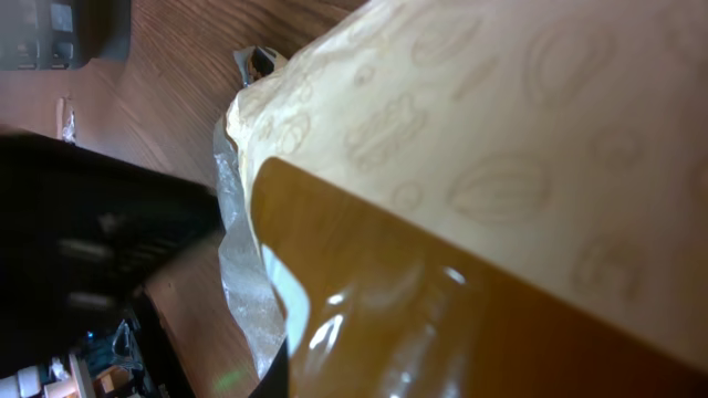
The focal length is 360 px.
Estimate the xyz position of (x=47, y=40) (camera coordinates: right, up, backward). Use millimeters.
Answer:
(-262, 136, -307)

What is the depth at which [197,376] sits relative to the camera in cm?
33.1

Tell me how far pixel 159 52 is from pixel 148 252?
0.217 meters

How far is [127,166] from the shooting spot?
0.147 metres

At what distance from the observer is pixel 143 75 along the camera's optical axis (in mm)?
331

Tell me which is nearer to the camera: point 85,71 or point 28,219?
point 28,219

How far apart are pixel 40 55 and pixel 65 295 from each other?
0.306 metres

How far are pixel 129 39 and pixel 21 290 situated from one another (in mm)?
316

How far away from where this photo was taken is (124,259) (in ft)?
0.445

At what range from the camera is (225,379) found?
11.16 inches

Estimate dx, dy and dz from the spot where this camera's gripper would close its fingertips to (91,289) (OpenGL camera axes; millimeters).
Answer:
(-92, 2, -32)

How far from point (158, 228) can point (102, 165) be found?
0.104 feet

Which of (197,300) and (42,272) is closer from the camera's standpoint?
(42,272)

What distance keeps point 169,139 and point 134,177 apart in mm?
177

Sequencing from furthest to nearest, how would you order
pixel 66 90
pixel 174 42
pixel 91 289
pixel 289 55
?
pixel 66 90 > pixel 174 42 > pixel 289 55 > pixel 91 289

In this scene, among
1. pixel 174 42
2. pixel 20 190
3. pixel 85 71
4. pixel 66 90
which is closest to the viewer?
pixel 20 190

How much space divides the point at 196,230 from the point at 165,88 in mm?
191

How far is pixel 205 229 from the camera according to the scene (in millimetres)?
162

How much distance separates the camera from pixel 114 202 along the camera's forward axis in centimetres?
12.5

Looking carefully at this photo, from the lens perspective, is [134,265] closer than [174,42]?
Yes

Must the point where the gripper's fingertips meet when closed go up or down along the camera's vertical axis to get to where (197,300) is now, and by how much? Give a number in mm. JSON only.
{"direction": "down", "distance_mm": 53}

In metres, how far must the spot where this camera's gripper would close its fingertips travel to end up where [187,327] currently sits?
0.296

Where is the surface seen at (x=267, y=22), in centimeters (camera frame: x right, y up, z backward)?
(-4.2, 8.9, -18.1)

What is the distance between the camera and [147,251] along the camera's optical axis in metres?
0.143

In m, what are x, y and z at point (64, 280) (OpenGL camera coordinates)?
(-0.095, -0.028, -0.118)

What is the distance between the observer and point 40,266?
112mm
